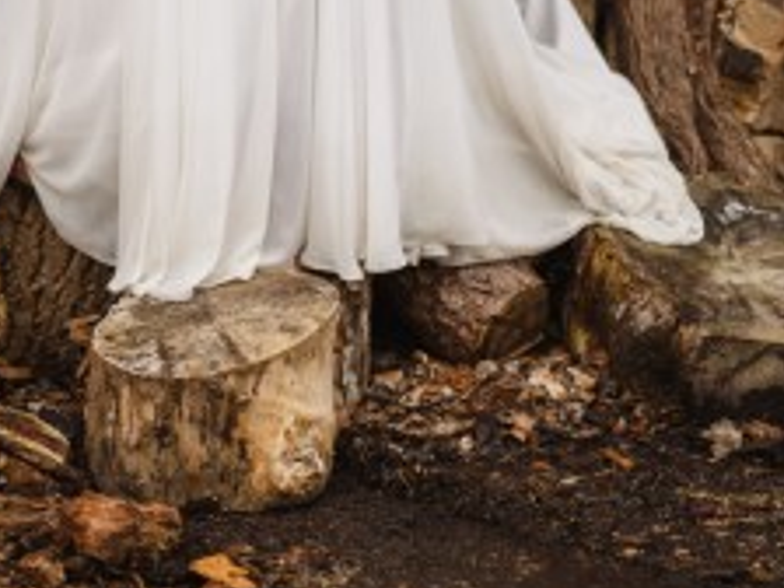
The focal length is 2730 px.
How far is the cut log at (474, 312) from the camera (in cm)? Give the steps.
Edges: (378, 303), (550, 298)
Physical span ≈ 35.1 cm
Apparent span = √((550 − 378)² + (303 − 298)²) = 172 px
Distance from the camera = focal length × physical span ÷ apparent span = 2730 × 35.1 ÷ 172 = 557.1 cm
